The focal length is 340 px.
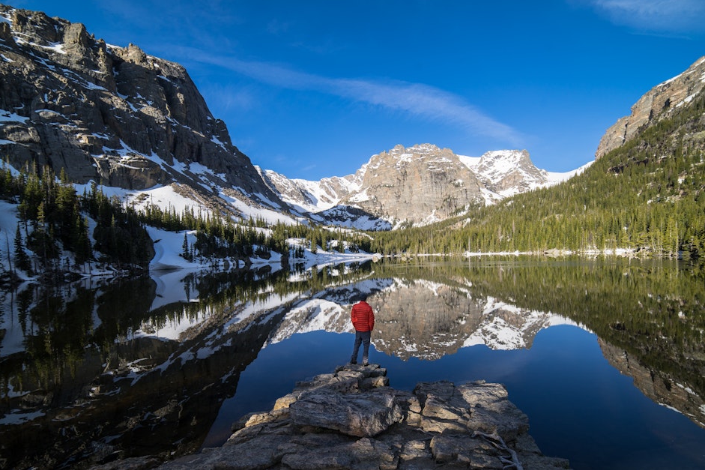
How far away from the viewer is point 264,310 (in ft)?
93.7

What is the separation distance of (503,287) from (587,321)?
716 inches

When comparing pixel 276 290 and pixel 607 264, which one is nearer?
pixel 276 290

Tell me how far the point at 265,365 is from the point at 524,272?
5162 cm

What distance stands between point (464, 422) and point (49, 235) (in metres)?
79.8

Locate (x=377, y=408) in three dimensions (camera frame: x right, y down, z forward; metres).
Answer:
(0.58, 4.09, 7.99)

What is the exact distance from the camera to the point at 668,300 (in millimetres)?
23693

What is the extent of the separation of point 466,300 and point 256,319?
728 inches

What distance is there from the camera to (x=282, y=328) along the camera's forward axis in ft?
75.1

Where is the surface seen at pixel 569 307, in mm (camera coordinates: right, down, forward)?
(15856, 5328, 24848)

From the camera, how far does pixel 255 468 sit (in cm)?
646

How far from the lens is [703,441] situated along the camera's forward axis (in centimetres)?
777

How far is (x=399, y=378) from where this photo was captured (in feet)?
44.1

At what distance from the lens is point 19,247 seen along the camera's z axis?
58.9 m

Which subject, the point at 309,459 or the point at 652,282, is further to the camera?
the point at 652,282

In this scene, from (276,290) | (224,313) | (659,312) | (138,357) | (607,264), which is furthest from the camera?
(607,264)

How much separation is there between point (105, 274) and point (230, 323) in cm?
6721

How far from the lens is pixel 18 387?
12442mm

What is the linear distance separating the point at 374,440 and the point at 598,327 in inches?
693

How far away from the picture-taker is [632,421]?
8.98m

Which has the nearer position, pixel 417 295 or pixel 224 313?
pixel 224 313

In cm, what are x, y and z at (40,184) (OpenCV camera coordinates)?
(-6809, -1087, 7427)

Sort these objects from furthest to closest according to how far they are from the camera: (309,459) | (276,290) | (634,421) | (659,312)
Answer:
(276,290)
(659,312)
(634,421)
(309,459)
